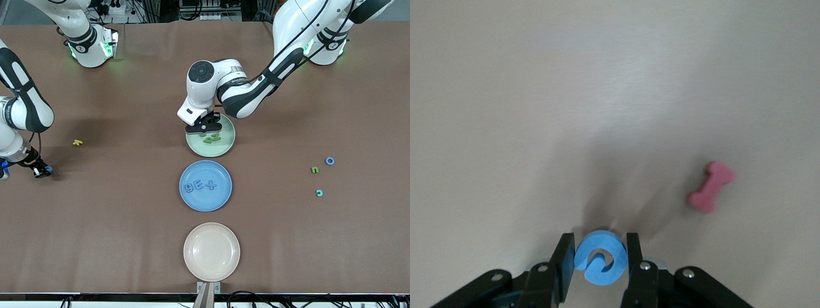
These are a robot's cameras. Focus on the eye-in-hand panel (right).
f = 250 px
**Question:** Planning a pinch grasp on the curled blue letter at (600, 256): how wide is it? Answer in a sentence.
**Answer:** To grasp the curled blue letter at (600, 256), the gripper must open about 3.1 cm.

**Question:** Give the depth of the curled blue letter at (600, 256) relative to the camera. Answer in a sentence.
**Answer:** The distance from the camera to the curled blue letter at (600, 256) is 14.7 cm.

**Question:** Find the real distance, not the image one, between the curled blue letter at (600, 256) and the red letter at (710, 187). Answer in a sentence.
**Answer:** Going straight from the curled blue letter at (600, 256) to the red letter at (710, 187) covers 8.0 cm.

